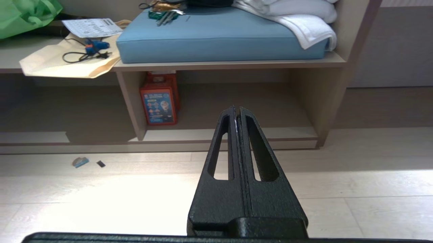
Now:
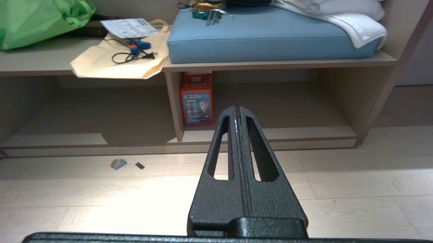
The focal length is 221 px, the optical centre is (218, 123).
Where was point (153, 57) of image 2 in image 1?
[106, 57]
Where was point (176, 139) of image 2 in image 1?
[136, 139]
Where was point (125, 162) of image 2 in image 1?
[87, 161]
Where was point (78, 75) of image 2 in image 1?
[26, 74]
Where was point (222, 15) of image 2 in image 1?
[178, 15]
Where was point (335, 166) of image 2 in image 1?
[294, 167]
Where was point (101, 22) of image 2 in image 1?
[63, 22]
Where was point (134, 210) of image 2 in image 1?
[87, 207]
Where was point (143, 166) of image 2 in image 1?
[104, 165]
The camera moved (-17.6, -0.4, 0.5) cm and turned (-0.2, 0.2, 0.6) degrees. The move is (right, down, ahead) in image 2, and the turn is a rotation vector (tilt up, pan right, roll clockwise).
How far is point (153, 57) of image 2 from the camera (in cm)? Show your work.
Same point in image 1: (106, 57)
Lens distortion: small
With the camera's turn undone = (106, 57) rotated by (0.2, -0.2, -0.6) degrees = (104, 57)
Disparity in x = 104 - 153 = -49 px
Pixels from centre = 104 - 218 = -114 px
Depth = (focal length · move right - pixels from centre · move ahead) / disparity = (221 · (-17.6) - (-114) · 0.5) / (-49) = (-3889.6 - (-57)) / (-49) = -3832.6 / (-49) = 78.2 cm
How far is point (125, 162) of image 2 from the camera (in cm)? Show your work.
Same point in image 1: (87, 161)
Lens distortion: small
With the camera's turn undone = (87, 161) rotated by (0.2, -0.2, -0.6) degrees = (86, 162)
Disparity in x = 86 - 125 = -39 px
Pixels from centre = 86 - 218 = -132 px
Depth = (focal length · move right - pixels from centre · move ahead) / disparity = (221 · (-17.6) - (-132) · 0.5) / (-39) = (-3889.6 - (-66)) / (-39) = -3823.6 / (-39) = 98.0 cm
